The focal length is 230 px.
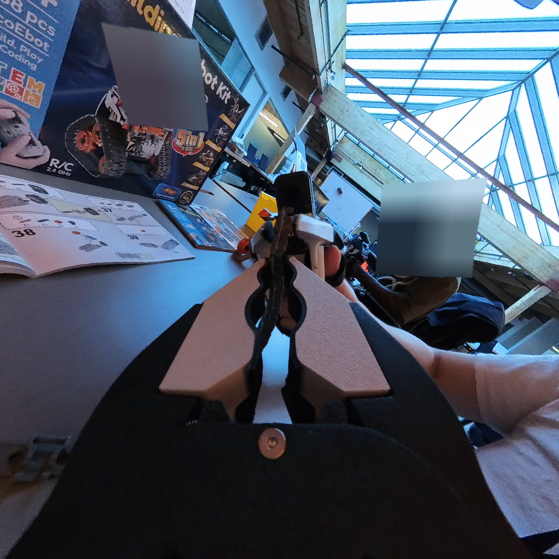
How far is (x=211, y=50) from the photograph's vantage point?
455.9 cm

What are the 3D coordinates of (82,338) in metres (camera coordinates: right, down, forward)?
(-0.132, 0.039, 0.157)

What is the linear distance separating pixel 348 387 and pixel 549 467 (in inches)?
13.21

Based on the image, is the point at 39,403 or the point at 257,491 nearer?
the point at 257,491

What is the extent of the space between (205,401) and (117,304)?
0.578 feet

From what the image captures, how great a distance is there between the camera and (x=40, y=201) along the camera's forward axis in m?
0.22

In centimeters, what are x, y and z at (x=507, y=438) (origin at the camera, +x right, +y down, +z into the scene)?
(28.1, 19.6, 29.0)

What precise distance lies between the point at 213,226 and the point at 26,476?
42.9cm

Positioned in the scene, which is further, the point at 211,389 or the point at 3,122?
the point at 3,122

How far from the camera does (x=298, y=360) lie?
72 millimetres

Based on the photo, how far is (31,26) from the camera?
191mm

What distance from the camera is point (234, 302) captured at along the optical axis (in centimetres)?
9.6

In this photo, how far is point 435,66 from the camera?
4.83 metres

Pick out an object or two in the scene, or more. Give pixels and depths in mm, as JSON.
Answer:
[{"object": "black segmented plastic track strip", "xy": [273, 290], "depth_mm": 134}, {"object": "grey table", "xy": [90, 317], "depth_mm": 172}]

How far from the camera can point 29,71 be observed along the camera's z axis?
0.21 meters

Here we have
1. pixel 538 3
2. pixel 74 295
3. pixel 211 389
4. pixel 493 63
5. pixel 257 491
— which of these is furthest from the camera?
pixel 493 63

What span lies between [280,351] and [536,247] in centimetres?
726.0

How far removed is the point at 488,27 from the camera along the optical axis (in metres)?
3.85
